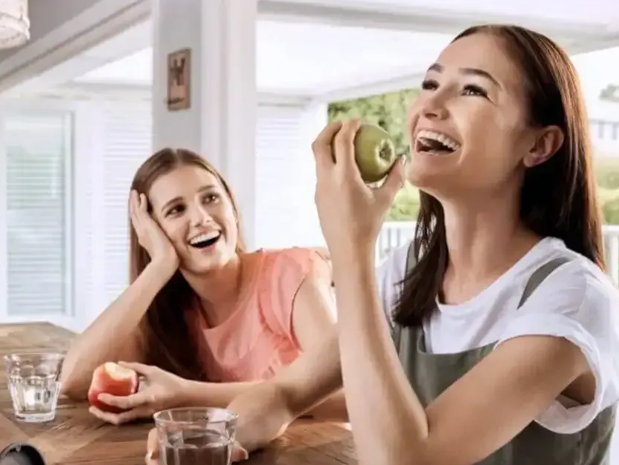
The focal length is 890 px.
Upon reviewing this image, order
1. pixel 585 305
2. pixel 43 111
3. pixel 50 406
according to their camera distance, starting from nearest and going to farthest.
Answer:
pixel 585 305 < pixel 50 406 < pixel 43 111

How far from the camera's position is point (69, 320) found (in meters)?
5.80

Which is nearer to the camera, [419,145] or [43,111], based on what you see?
[419,145]

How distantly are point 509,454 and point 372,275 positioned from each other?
272 mm

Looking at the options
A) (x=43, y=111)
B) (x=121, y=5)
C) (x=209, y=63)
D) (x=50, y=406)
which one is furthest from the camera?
(x=43, y=111)

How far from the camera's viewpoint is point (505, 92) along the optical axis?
102 cm

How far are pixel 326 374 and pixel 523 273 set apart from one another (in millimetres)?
351

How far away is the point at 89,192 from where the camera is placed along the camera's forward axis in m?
5.82

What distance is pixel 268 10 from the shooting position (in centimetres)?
286

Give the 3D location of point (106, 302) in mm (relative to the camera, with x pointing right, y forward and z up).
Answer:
(-1350, 5915, -468)

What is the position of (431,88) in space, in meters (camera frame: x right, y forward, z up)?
(0.15, 1.09, 0.18)

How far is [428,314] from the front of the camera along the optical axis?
117cm

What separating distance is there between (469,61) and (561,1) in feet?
8.27

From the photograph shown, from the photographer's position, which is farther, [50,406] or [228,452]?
[50,406]

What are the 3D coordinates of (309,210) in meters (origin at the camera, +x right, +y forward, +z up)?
(0.00, 6.70, 0.17)

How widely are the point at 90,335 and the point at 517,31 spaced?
1.05 metres

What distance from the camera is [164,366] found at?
172cm

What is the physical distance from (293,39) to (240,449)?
3832 mm

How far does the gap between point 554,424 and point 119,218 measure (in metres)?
5.17

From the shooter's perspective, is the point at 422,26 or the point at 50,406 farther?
the point at 422,26

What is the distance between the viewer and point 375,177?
3.36ft

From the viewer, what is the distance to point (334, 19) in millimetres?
3068

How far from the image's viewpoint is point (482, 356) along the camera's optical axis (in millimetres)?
1059
